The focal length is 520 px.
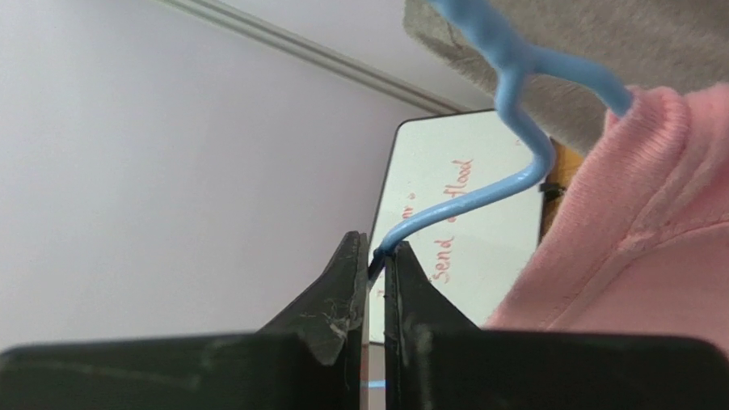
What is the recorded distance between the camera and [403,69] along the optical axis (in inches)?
39.29

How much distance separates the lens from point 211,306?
86.2 centimetres

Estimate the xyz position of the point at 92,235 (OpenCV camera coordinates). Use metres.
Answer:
(-0.424, 0.048, 0.829)

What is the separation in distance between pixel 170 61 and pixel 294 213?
345 mm

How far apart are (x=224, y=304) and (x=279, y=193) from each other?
21.0cm

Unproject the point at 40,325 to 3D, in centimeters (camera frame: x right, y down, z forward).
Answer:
(-47.5, 17.6, 78.2)

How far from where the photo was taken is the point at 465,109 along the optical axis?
3.540 ft

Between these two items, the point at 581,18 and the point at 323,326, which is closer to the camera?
the point at 323,326

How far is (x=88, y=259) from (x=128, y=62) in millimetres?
340

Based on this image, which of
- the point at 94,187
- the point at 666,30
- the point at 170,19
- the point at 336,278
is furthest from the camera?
the point at 170,19

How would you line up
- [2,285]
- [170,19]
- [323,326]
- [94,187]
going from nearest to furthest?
[323,326]
[2,285]
[94,187]
[170,19]

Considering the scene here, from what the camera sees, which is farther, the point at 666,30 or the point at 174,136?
the point at 174,136

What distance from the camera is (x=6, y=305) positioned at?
77.5 centimetres

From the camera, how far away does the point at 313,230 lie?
3.084 ft

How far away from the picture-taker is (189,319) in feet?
2.780

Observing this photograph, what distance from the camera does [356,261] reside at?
0.118m

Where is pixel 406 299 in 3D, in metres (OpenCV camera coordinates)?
(0.008, 0.017, 0.095)

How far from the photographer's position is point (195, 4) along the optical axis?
0.942 m

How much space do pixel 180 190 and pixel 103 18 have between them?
33.3 centimetres

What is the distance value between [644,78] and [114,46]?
2.768 ft

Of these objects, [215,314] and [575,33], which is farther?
[215,314]

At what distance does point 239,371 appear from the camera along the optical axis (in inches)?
1.33

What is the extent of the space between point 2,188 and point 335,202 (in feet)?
1.709
